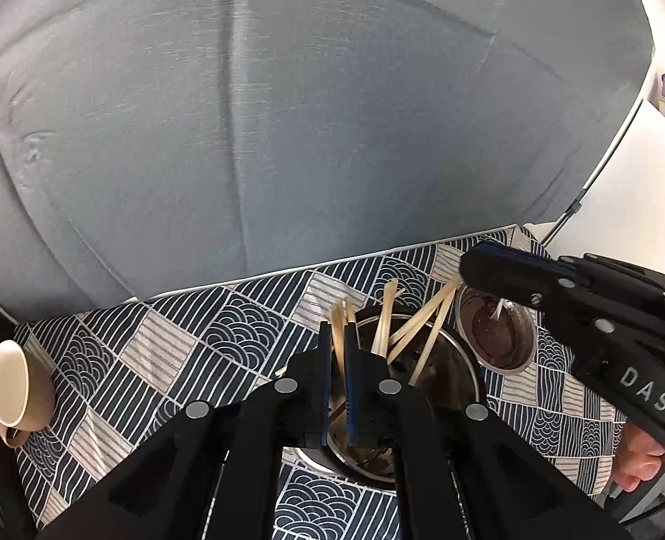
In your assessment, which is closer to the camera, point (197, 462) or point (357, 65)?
point (197, 462)

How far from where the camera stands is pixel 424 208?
1.110 ft

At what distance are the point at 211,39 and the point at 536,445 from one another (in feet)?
1.779

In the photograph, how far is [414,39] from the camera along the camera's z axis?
14.6cm

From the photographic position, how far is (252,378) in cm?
27.2

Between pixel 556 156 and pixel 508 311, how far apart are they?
0.280 meters

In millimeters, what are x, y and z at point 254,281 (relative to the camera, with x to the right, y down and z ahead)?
(-95, 15, 336)

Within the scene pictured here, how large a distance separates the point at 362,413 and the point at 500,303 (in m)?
0.364

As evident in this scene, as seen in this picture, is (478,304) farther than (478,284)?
Yes

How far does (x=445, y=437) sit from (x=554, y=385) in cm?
43.9

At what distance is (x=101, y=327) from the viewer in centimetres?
25.1

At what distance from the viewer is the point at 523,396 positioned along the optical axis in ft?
1.001

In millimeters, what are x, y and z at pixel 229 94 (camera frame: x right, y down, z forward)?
(-66, -111, 146)

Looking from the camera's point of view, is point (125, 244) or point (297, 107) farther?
point (125, 244)

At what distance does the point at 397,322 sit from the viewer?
165 mm

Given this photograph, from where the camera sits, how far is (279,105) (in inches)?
6.55

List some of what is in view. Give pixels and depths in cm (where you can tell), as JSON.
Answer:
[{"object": "wooden sticks", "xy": [384, 325], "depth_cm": 15.4}, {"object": "steel pot", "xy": [446, 375], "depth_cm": 16.5}, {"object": "beige mug", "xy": [14, 387]}]

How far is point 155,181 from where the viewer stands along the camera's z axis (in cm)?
17.6
